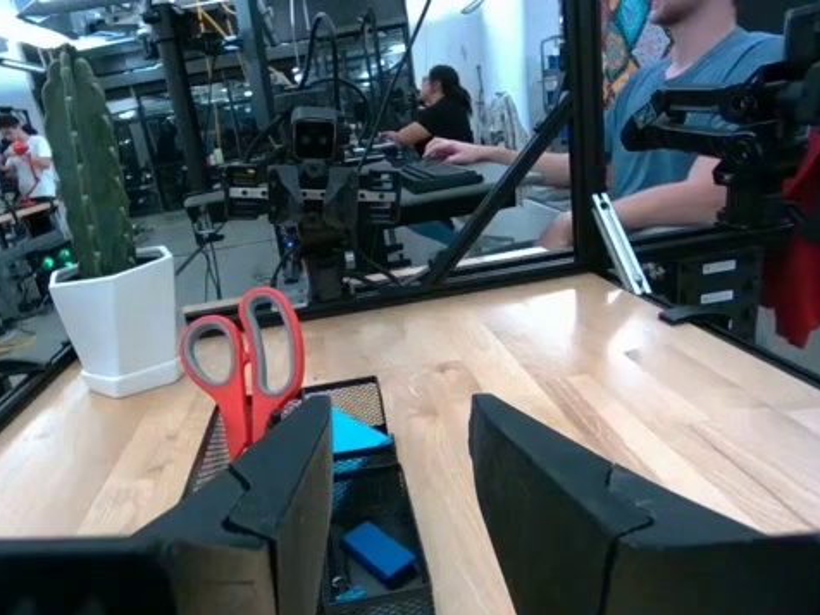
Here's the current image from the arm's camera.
the small blue block - width ... 0.025 m
direct distance the table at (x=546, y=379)–the small blue block at (x=379, y=552) ... 0.267 m
